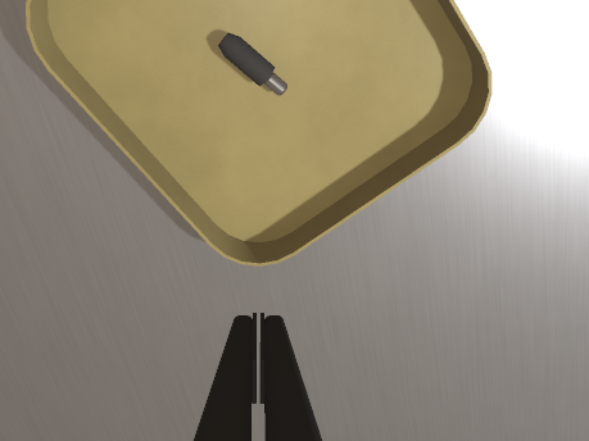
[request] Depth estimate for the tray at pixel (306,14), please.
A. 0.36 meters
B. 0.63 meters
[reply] A. 0.36 meters
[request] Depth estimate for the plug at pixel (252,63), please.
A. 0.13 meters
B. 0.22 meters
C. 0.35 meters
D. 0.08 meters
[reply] C. 0.35 meters
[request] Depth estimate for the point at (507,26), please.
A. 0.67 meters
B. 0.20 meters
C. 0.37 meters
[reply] C. 0.37 meters
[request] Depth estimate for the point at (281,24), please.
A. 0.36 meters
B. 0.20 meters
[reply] A. 0.36 meters
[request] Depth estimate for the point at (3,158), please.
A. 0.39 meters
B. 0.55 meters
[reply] A. 0.39 meters
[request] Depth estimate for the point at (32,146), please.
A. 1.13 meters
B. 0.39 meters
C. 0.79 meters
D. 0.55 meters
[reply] B. 0.39 meters
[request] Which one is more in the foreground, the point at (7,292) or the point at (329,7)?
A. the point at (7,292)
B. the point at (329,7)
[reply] B. the point at (329,7)
